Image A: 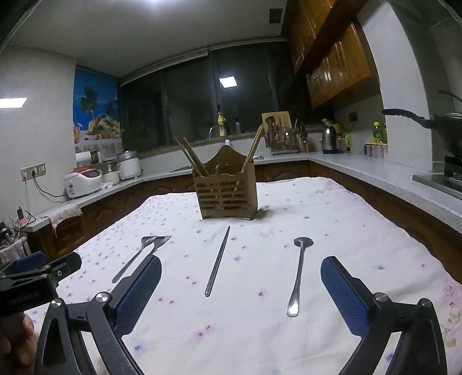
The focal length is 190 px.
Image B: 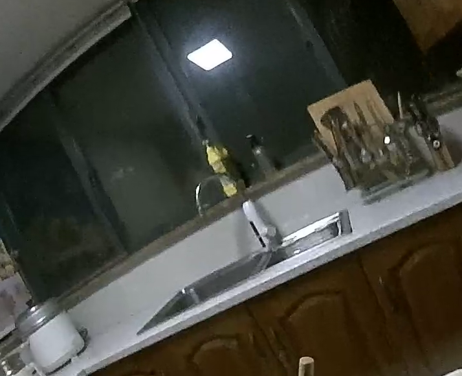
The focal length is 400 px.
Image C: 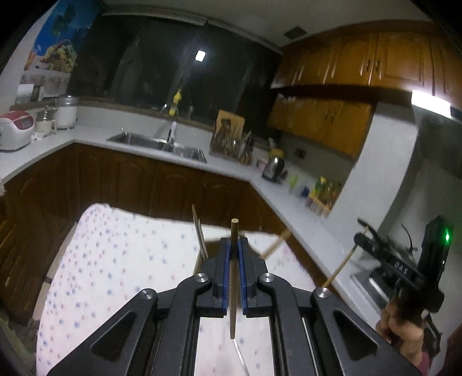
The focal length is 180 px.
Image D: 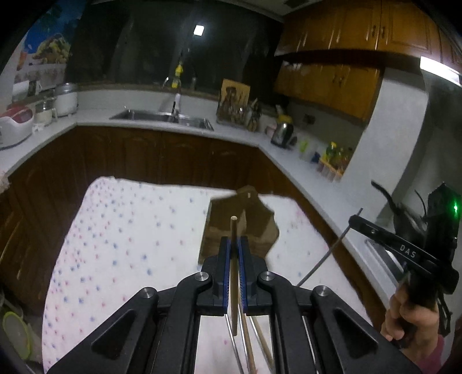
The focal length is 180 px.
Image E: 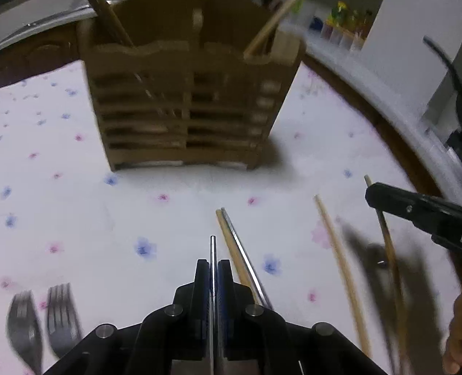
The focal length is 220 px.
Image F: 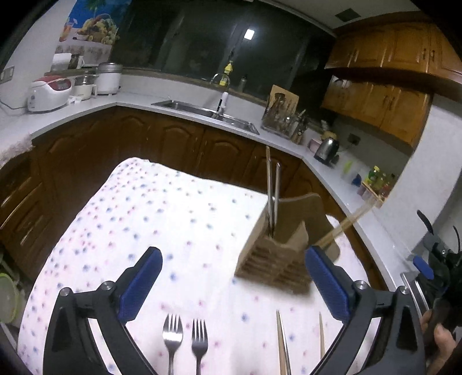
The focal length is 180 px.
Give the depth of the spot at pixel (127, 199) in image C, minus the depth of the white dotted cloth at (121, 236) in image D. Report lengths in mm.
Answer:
737
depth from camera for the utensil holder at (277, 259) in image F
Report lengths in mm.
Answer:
256
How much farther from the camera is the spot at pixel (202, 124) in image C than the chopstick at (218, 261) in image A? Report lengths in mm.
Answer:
1328
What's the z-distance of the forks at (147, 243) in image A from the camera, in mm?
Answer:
390
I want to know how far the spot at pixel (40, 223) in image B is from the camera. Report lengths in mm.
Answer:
2003
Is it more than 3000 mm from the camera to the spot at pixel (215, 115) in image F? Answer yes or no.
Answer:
no
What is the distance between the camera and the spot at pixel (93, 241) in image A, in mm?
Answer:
419
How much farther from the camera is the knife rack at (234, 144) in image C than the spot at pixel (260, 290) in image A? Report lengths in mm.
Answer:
1508
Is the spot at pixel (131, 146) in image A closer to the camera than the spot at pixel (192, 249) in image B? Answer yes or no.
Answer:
no
